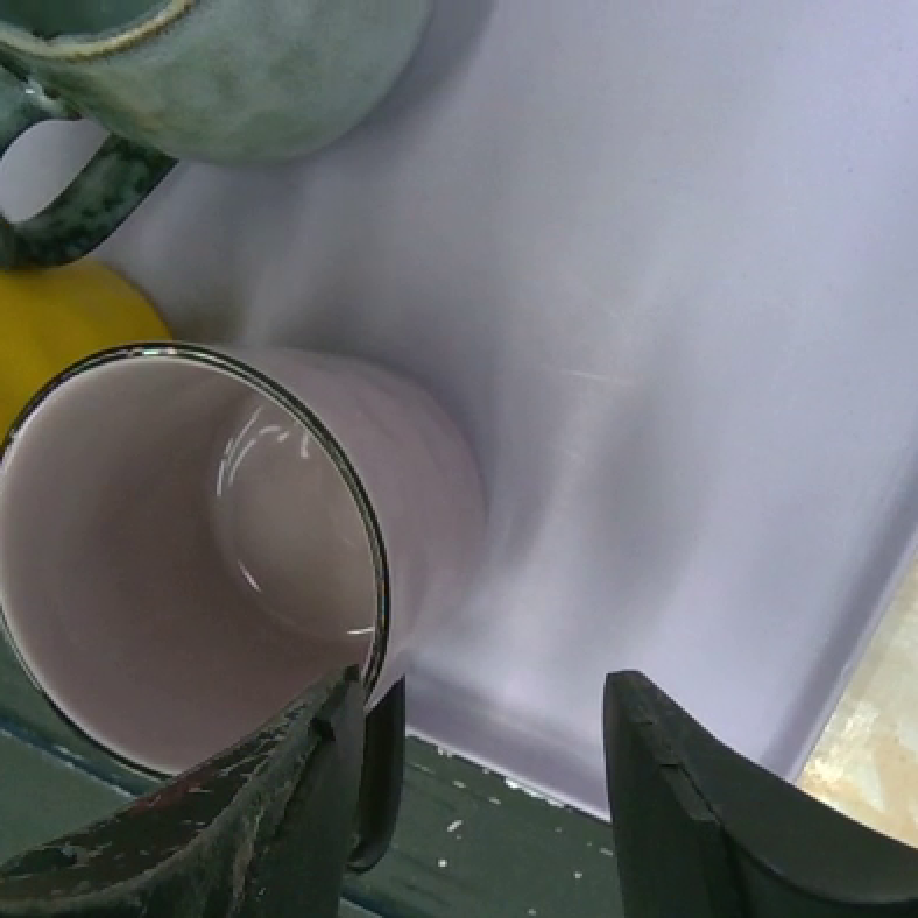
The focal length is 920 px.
How far is the grey-green cup from where the fingertips are? Measure in inches.

4.8 in

How far is the purple-grey mug from where the fingertips are? Measure in inches.

5.3 in

